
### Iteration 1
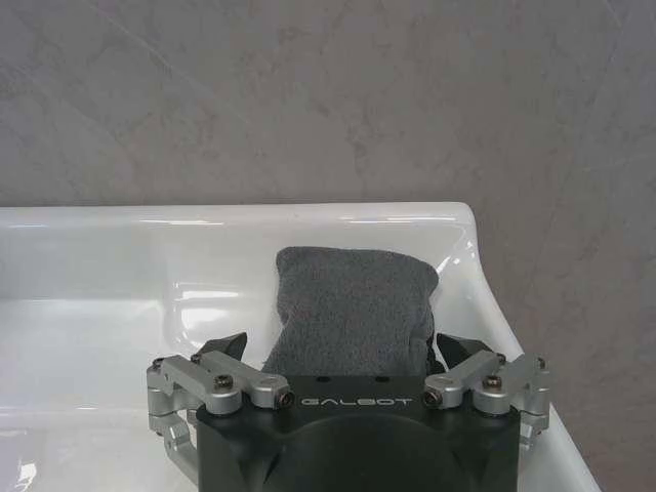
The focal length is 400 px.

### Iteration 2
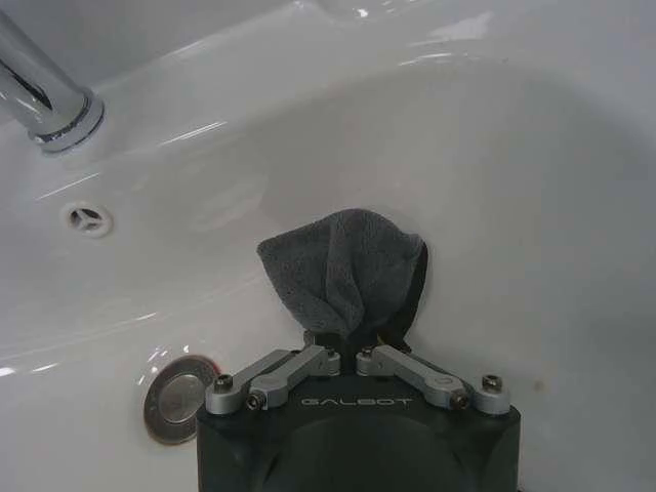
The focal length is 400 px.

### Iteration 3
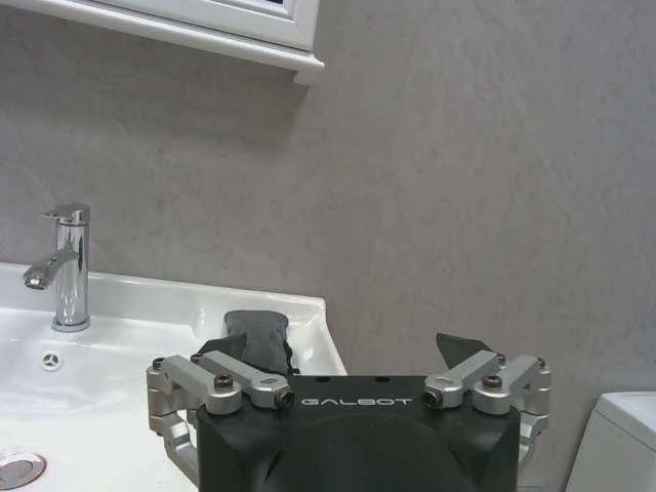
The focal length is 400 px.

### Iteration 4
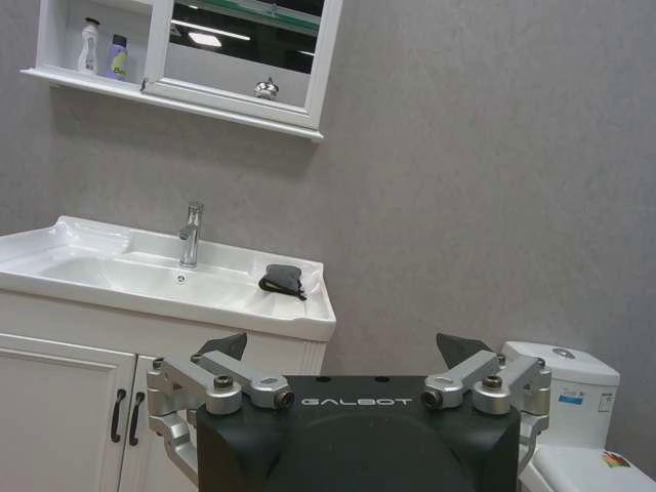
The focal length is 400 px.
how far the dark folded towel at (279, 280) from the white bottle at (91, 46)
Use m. 0.799 m
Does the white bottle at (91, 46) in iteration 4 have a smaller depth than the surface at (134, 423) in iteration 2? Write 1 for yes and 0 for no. 0
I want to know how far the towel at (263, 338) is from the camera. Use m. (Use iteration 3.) 0.590 m
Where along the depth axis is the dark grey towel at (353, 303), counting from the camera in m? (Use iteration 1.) 0.230 m
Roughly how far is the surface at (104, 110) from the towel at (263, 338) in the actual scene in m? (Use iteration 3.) 0.426 m
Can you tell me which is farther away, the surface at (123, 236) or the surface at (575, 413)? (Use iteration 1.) The surface at (575, 413)
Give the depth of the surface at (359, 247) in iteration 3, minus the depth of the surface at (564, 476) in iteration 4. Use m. -0.298 m
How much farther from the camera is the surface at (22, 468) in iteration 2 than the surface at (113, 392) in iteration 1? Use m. 0.037 m
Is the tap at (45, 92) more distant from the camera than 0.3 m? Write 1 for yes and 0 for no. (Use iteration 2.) 0
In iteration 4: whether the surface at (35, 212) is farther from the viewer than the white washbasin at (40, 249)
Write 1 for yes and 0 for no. 1
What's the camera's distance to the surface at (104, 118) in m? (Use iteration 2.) 0.245 m
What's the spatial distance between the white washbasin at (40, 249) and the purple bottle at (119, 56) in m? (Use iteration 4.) 0.548 m
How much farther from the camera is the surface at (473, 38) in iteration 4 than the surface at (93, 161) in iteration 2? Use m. 0.931 m
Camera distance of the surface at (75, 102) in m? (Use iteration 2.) 0.235 m
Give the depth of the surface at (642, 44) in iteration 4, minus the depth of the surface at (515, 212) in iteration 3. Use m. 0.432 m
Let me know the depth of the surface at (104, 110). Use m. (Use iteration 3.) 0.607 m
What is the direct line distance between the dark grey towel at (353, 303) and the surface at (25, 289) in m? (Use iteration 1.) 0.240 m
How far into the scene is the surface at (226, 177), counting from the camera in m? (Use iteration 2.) 0.228 m
